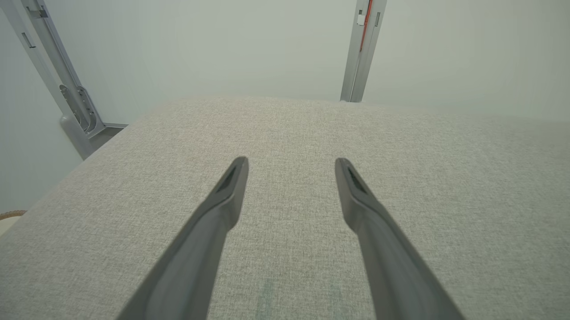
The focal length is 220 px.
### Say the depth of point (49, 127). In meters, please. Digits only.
0.543

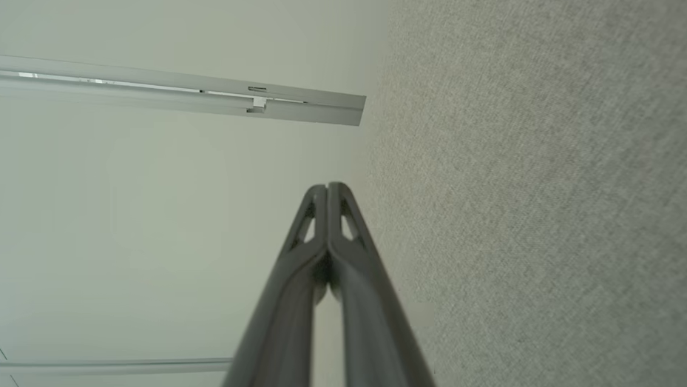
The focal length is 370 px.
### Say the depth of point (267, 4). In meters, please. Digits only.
0.561

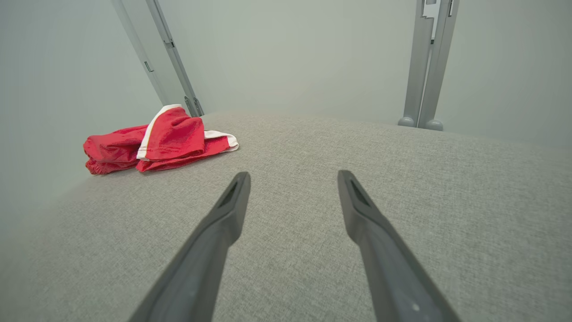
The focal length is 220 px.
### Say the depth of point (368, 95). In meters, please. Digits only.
0.611

